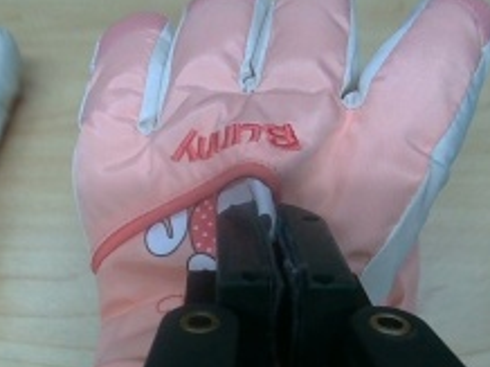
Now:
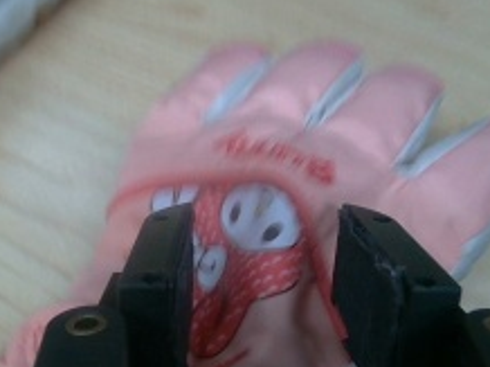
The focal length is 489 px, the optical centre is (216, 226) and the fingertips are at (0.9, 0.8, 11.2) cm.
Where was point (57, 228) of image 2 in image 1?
[80, 317]
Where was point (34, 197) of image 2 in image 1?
[49, 300]
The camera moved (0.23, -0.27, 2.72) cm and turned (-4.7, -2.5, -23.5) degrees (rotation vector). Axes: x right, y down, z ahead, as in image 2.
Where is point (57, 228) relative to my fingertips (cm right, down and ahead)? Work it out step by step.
In image 1: (80, 317)
Lens distortion: small
Without the rotation = (80, 317) rotated by (4.7, 2.5, 23.5) degrees = (87, 220)
Parallax in x = 87 - 57 = 30 px
Pixels from centre = 87 - 216 = -129 px
Depth = (focal length * move right - pixels from centre * move ahead) / parallax = (489 * 0.23 - (-129) * 2.72) / 30 = (112.47 - (-350.88)) / 30 = 463.35 / 30 = 15.4 cm
Right of the camera = (x - centre x) * depth / focal length = (57 - 216) * 15.4 / 489 = -5.0 cm
Down from the camera = (y - centre y) * depth / focal length = (228 - 226) * 15.4 / 489 = 0.1 cm
Offset = (right, down, depth) - fingertips = (-5.0, 0.1, 15.4) - (0.9, 0.8, 11.2) = (-5.9, -0.7, 4.2) cm
Between the fingers? no
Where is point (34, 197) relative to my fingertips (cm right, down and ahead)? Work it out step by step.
In image 1: (49, 300)
Lens distortion: small
Without the rotation = (49, 300) rotated by (4.7, 2.5, 23.5) degrees = (65, 193)
Parallax in x = 65 - 34 = 31 px
Pixels from centre = 65 - 216 = -151 px
Depth = (focal length * move right - pixels from centre * move ahead) / parallax = (489 * 0.23 - (-151) * 2.72) / 31 = (112.47 - (-410.72)) / 31 = 523.19 / 31 = 16.9 cm
Right of the camera = (x - centre x) * depth / focal length = (34 - 216) * 16.9 / 489 = -6.3 cm
Down from the camera = (y - centre y) * depth / focal length = (197 - 226) * 16.9 / 489 = -1.0 cm
Offset = (right, down, depth) - fingertips = (-6.3, -1.0, 16.9) - (0.9, 0.8, 11.2) = (-7.2, -1.8, 5.7) cm
Between the fingers? no
